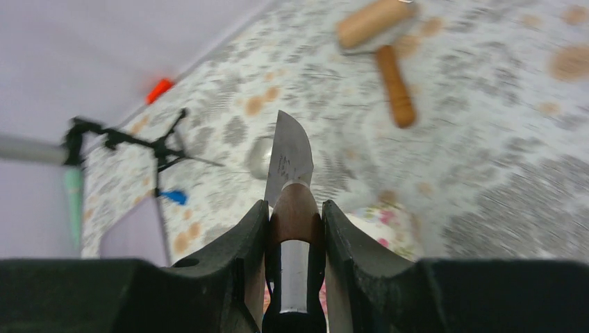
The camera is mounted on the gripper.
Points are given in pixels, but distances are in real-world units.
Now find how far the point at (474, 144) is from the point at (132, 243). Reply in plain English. The Euclidean distance from the point at (132, 243) to the point at (474, 144) measures 65.1cm.
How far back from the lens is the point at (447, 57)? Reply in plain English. Looking through the camera, the point at (447, 57) is about 37.1cm away.
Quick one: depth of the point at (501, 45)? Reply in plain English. The camera's distance to the point at (501, 45) comes out to 34.1cm.
